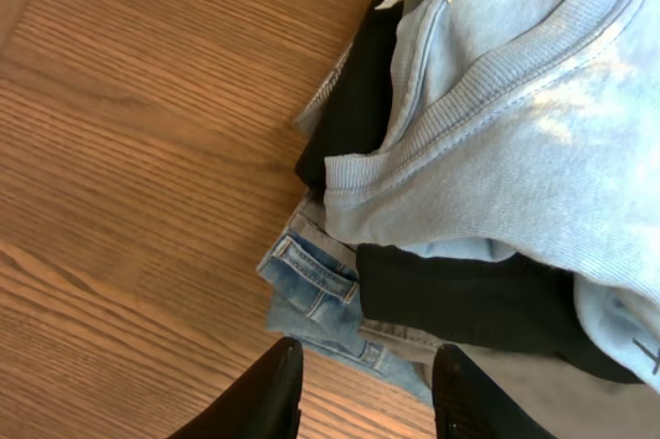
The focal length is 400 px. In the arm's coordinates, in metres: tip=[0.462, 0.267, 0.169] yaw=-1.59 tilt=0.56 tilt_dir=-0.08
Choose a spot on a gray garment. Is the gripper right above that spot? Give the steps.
Gray garment: at (586, 407)
Spot straight below the gripper: (361, 311)
Offset right in the image ~ 0.119 m
Offset up in the image ~ -0.054 m
Image right, in the arm's axes = (cos(yaw), sin(yaw)) = (cos(-1.59), sin(-1.59)) = (-0.019, -1.000)
Image up, in the arm's axes = (-sin(yaw), cos(yaw)) = (1.000, -0.019)
Move = offset right * image right + offset up * image up = 0.119 * (-0.019, -1.000) + (-0.054) * (1.000, -0.019) = (-0.056, -0.118) m
Goal = tip + move = (0.462, 0.267) + (-0.056, -0.118) = (0.406, 0.149) m
Distance to move = sqrt((-0.056)**2 + (-0.118)**2) = 0.131 m
Lined up (within 0.02 m)? 0.131 >= 0.02, so no
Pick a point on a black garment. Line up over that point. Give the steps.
Black garment: at (491, 304)
Spot straight below the gripper: (361, 311)
Offset right in the image ~ 0.055 m
Offset up in the image ~ 0.005 m
Image right, in the arm's axes = (cos(yaw), sin(yaw)) = (cos(-1.59), sin(-1.59)) = (-0.019, -1.000)
Image up, in the arm's axes = (-sin(yaw), cos(yaw)) = (1.000, -0.019)
Move = offset right * image right + offset up * image up = 0.055 * (-0.019, -1.000) + 0.005 * (1.000, -0.019) = (0.004, -0.055) m
Goal = tip + move = (0.462, 0.267) + (0.004, -0.055) = (0.466, 0.212) m
Distance to move = sqrt(0.004**2 + (-0.055)**2) = 0.055 m
Lined up to begin with (within 0.02 m)? 0.055 >= 0.02, so no
